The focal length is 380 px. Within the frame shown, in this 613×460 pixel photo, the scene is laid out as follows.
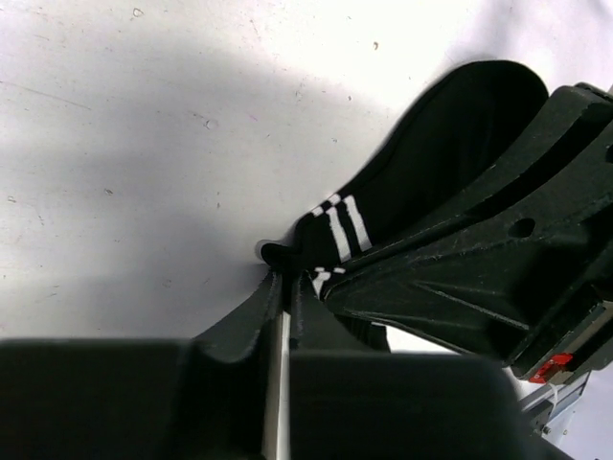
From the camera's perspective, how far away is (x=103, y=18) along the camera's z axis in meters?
0.094

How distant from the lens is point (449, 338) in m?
0.155

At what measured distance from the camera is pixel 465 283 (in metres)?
0.145

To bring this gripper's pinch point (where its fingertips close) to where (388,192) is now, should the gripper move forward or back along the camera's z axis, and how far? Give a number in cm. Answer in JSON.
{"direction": "forward", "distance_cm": 2.0}

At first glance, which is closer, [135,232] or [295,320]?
[295,320]

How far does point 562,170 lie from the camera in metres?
0.120

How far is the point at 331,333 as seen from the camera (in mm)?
83

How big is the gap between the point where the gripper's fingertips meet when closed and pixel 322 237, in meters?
0.021

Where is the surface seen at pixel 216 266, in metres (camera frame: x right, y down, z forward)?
(-0.032, 0.012, 0.136)

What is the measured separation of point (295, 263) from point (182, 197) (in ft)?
0.172

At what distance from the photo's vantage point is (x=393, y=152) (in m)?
0.168

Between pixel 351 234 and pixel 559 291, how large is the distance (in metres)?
0.079

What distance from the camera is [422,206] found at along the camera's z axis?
18.0cm

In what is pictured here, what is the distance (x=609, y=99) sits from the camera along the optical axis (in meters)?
0.128

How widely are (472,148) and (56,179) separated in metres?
0.176

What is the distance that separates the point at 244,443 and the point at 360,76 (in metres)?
0.132

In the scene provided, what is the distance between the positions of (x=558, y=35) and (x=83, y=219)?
27.3 centimetres

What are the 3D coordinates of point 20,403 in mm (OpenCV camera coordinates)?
(-23, 14, 31)

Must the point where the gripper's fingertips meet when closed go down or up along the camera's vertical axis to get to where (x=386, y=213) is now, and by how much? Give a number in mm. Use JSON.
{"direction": "up", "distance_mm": 26}

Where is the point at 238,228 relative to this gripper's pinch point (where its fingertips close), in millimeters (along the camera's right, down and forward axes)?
(-18, -19, -13)

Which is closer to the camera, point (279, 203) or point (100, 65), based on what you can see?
point (100, 65)

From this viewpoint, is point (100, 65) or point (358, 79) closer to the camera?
point (100, 65)

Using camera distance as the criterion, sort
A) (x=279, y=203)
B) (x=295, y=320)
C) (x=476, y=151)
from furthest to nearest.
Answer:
(x=476, y=151) → (x=279, y=203) → (x=295, y=320)

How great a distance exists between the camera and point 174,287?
129 mm

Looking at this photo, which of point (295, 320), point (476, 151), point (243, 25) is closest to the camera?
point (295, 320)

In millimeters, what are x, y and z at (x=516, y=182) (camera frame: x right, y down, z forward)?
(77, -18, 135)

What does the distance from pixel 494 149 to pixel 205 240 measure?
15.1cm
